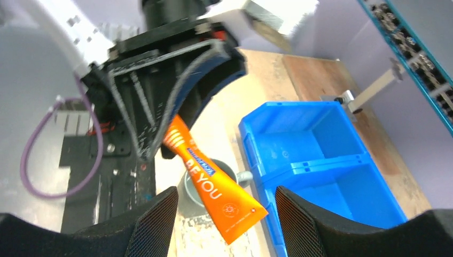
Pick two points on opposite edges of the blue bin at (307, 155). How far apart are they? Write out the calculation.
Real size ≈ 24.8 cm
Edges: (256, 186), (368, 153)
Size in the image = √((368 - 256)² + (186 - 153)²) = 117 px
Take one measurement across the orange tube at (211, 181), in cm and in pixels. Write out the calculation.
Real size ≈ 11.2 cm
Edges: (169, 128), (248, 228)
Size in the image = √((248 - 169)² + (228 - 128)²) = 127 px
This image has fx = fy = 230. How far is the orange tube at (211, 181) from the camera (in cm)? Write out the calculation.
Distance from the camera = focal length × real size / size in the image = 230 × 11.2 / 127 = 20.3 cm
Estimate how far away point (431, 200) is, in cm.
62.1
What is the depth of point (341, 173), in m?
0.50
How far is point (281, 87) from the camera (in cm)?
70.3
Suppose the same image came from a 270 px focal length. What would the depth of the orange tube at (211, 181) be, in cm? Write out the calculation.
Distance from the camera = focal length × real size / size in the image = 270 × 11.2 / 127 = 23.8 cm
